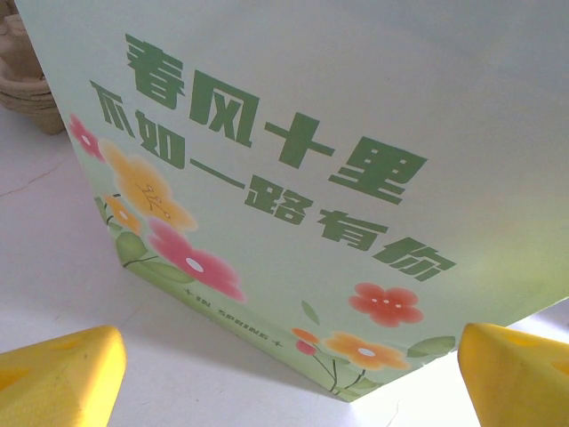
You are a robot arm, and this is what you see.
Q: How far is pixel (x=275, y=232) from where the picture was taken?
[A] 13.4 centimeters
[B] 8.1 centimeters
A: [A]
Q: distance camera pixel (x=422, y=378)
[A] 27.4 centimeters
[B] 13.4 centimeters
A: [A]
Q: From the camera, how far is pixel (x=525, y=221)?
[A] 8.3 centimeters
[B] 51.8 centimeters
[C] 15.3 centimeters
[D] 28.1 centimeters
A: [A]
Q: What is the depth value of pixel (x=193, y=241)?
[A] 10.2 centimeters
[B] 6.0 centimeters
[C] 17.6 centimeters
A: [C]
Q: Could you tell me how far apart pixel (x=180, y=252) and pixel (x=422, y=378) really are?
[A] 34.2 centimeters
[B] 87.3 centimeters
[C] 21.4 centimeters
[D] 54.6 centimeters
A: [C]
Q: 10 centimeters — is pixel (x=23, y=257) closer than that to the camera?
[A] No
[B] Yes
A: [A]
